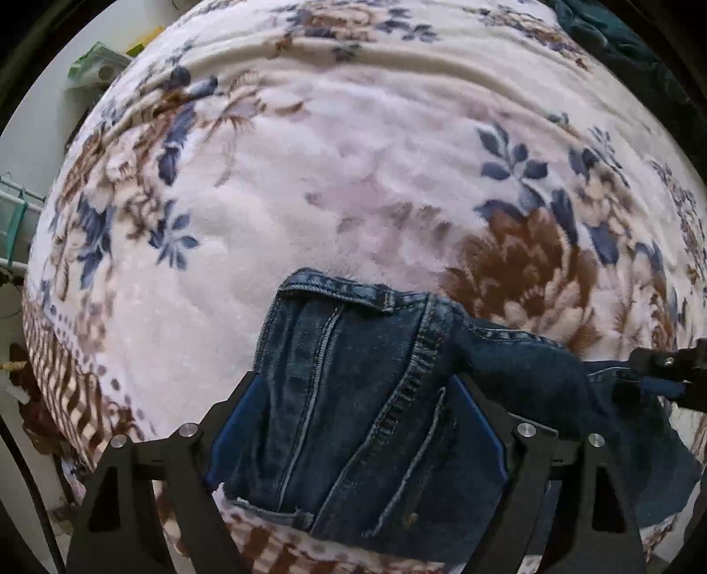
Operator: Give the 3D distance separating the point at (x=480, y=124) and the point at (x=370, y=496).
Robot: That's roughly 26.4 centimeters.
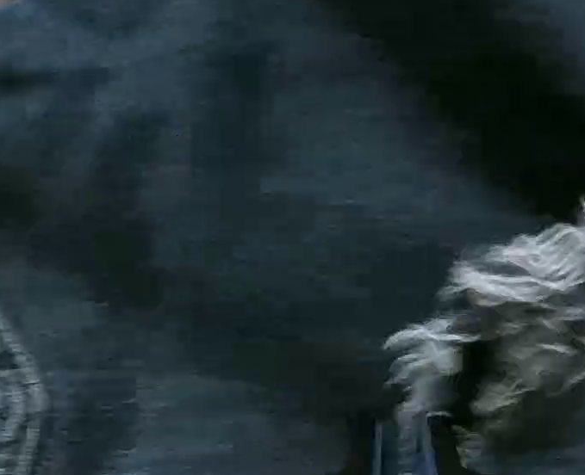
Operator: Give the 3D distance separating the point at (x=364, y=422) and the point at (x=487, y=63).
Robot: That's roughly 8.9 centimeters.
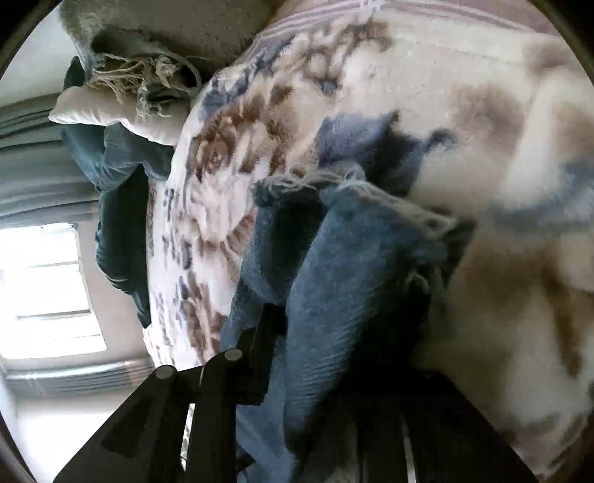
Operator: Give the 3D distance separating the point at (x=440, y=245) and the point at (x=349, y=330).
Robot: That's roughly 3.5 centimeters.
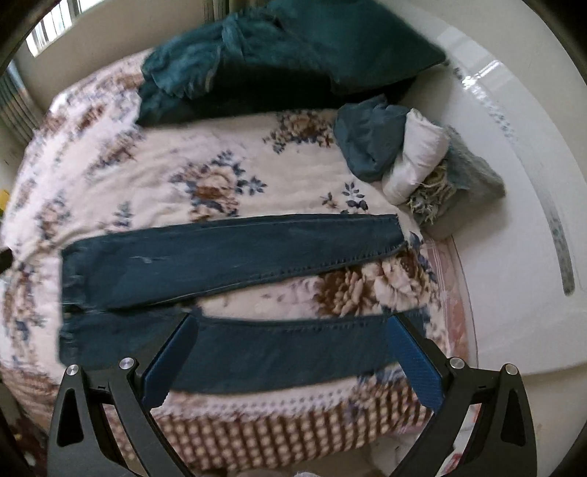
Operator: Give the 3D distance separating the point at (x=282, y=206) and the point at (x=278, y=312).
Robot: That's roughly 17.8 centimeters.
